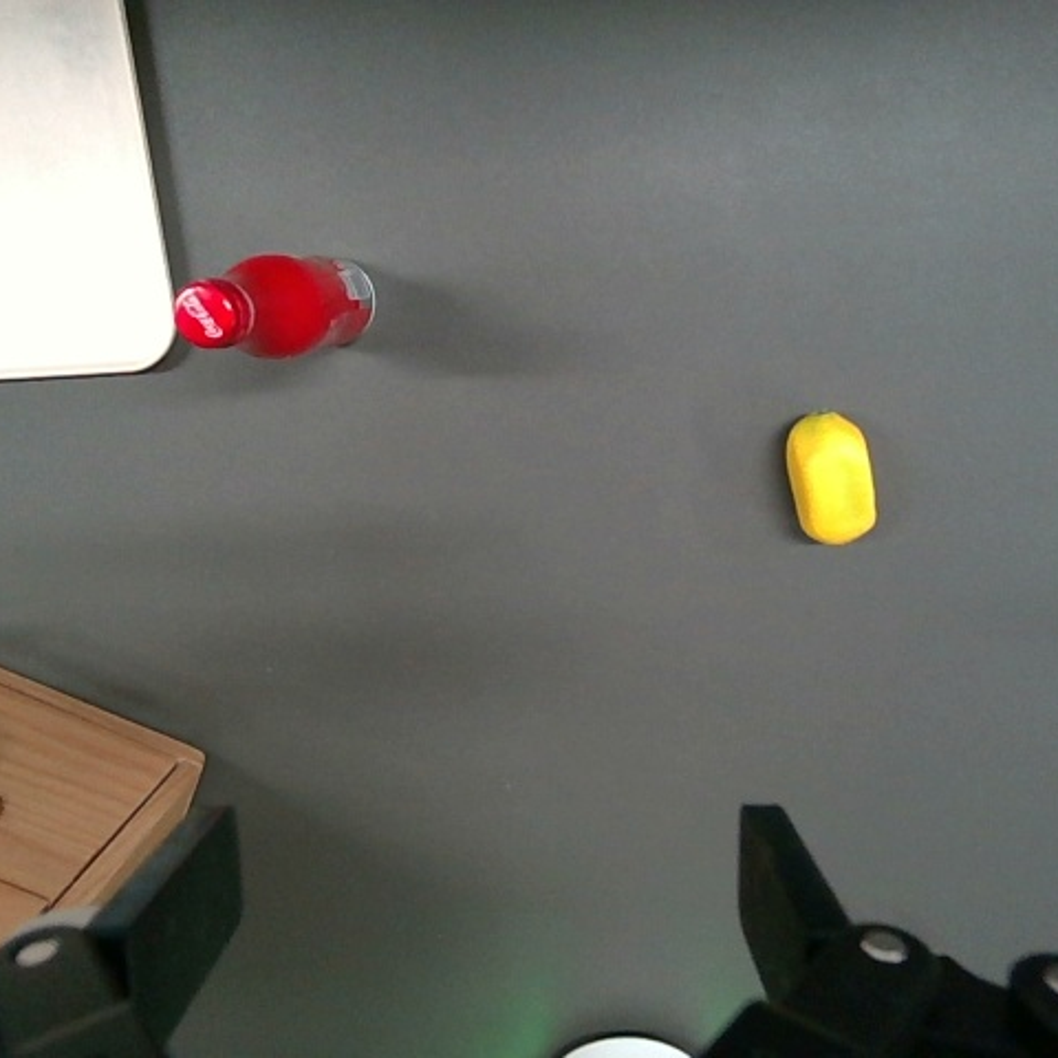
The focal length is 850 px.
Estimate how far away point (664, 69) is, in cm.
47.5
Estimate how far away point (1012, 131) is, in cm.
47.7
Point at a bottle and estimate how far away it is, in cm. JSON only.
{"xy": [274, 305], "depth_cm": 38.4}
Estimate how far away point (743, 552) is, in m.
0.553
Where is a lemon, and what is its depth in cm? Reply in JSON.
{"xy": [832, 477], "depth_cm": 49.0}
